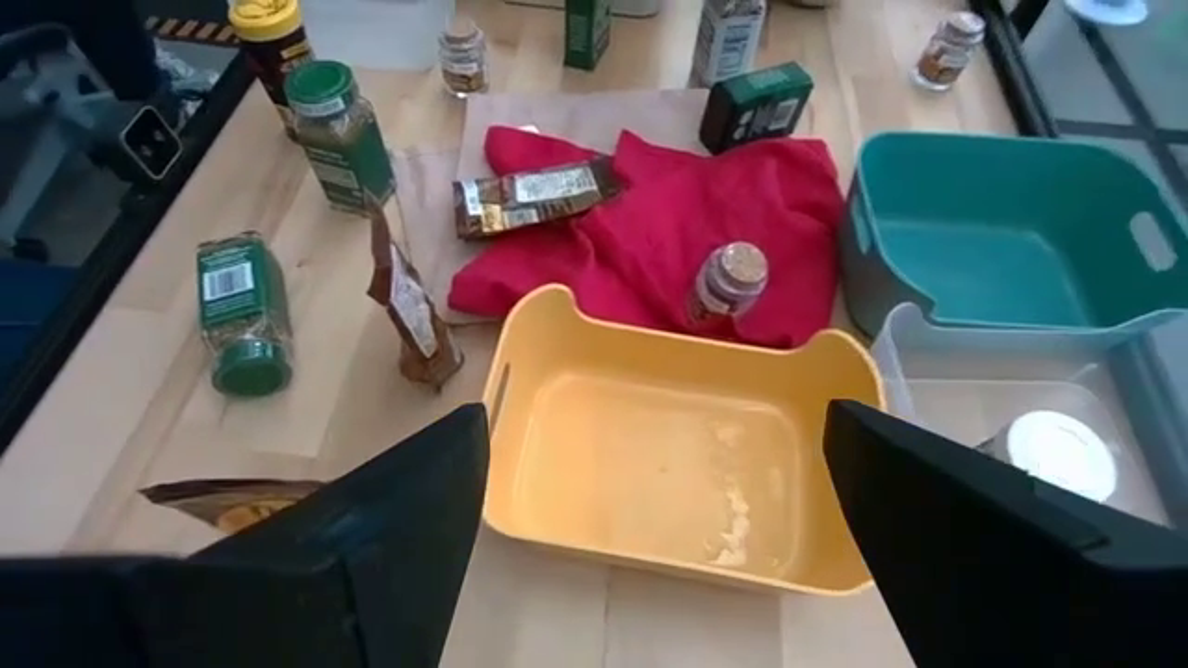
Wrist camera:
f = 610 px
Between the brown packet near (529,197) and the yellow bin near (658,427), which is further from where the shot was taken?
The brown packet.
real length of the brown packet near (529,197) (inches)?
About 5.0 inches.
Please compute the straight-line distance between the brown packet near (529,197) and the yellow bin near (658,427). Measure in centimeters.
About 19.5 centimeters.
